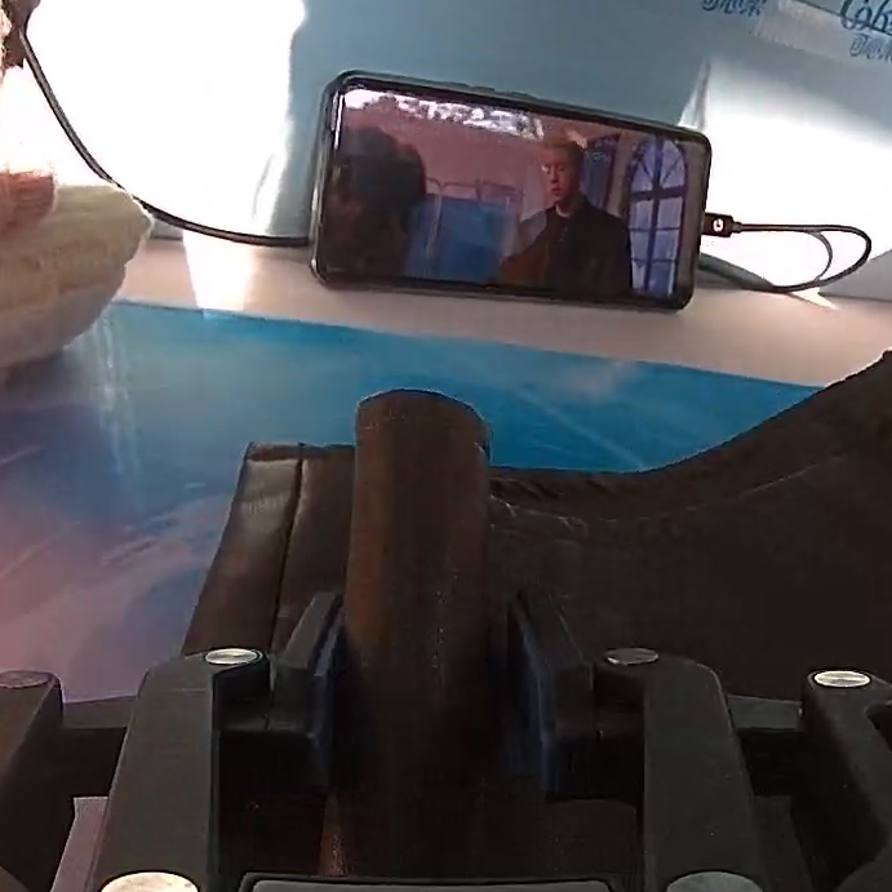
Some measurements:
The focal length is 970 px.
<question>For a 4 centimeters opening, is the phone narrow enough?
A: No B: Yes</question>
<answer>A</answer>
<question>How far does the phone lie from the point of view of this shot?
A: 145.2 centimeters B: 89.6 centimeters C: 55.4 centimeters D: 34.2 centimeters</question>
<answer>D</answer>
